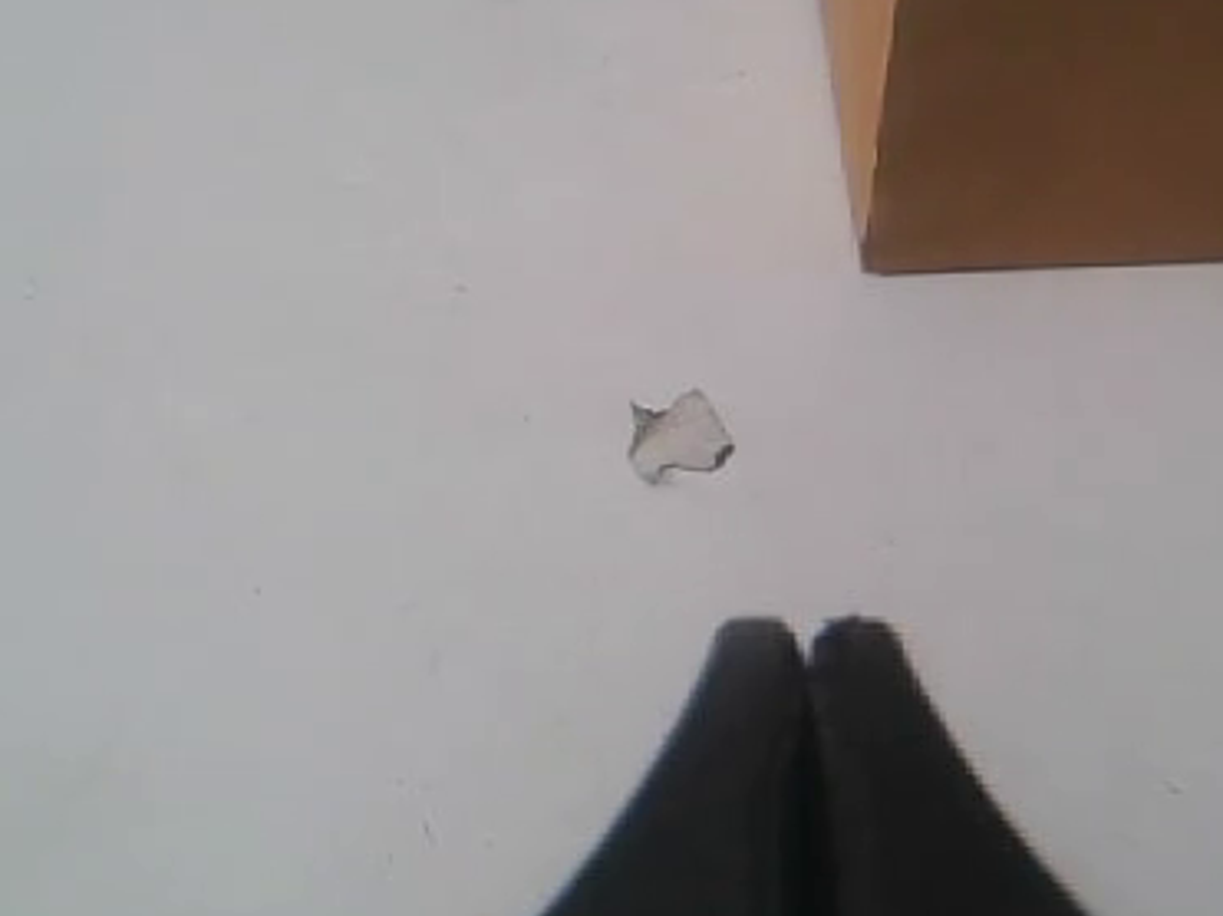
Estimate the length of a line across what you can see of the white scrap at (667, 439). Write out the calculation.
Physical span ~ 2.1 cm
Endpoints: (628, 448), (728, 425)
Apparent span = sqrt((728 - 628)**2 + (448 - 425)**2) = 103 px
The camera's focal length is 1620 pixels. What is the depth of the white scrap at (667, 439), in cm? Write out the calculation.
Distance = focal length * physical span / apparent span = 1620 * 2.1 / 103 = 33.0 cm
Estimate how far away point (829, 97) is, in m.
0.434
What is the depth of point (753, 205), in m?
0.399
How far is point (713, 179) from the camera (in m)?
0.406
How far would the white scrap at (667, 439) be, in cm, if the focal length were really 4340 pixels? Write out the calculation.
Distance = focal length * physical span / apparent span = 4340 * 2.1 / 103 = 88.5 cm
